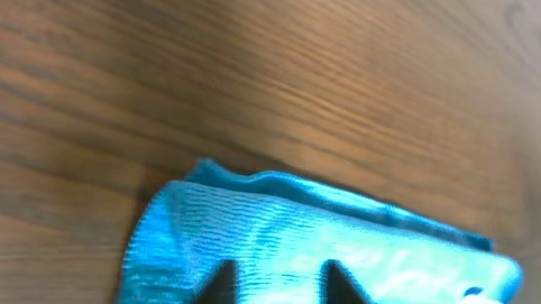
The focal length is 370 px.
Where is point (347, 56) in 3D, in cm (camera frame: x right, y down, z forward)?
(5.0, -6.2, 23.8)

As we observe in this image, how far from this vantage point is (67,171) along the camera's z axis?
0.143 meters

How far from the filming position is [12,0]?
13.6 centimetres

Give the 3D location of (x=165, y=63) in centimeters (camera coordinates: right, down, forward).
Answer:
(-4.8, -4.1, 16.8)

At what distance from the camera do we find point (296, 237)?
0.646 ft

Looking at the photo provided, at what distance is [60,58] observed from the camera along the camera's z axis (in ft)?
0.471

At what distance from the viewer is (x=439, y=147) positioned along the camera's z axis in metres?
0.294

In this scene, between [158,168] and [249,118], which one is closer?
[158,168]

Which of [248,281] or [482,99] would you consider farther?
[482,99]

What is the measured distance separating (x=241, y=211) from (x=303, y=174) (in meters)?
0.049

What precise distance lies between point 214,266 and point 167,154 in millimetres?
57

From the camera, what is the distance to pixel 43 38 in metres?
0.141

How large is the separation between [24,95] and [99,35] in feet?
0.125

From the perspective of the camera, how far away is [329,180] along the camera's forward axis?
0.223 meters

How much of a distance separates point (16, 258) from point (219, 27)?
0.433 feet

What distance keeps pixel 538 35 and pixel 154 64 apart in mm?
476

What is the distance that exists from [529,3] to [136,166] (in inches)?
19.18

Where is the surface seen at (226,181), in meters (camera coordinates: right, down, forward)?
(-0.022, 0.014, 0.180)

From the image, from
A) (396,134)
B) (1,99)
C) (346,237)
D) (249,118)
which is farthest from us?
(396,134)

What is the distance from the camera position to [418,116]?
0.279 meters

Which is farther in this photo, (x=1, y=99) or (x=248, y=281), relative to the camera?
(x=248, y=281)

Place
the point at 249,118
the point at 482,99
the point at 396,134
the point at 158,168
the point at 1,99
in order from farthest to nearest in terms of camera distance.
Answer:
the point at 482,99 → the point at 396,134 → the point at 249,118 → the point at 158,168 → the point at 1,99

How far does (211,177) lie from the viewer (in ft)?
0.579
